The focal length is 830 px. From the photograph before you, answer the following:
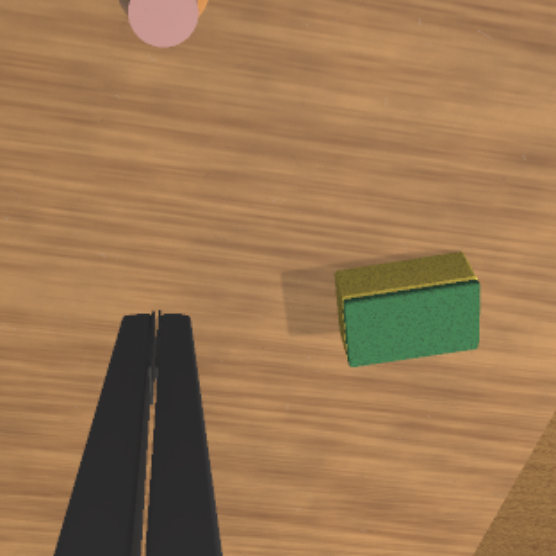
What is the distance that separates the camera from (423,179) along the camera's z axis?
55.5 cm

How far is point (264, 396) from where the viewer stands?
0.658 meters

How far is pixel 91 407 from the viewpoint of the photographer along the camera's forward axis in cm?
64.5

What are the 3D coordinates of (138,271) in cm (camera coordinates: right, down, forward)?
(-9.7, -0.4, 57.3)

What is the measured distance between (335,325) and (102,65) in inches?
10.22

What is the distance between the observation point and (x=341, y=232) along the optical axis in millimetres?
573

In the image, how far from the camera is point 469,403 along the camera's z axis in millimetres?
687

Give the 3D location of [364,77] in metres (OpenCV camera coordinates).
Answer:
(0.053, -0.122, 0.506)

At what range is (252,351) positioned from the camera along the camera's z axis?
2.064 ft

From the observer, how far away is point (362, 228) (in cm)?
57.3

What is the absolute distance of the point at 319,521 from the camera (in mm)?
757

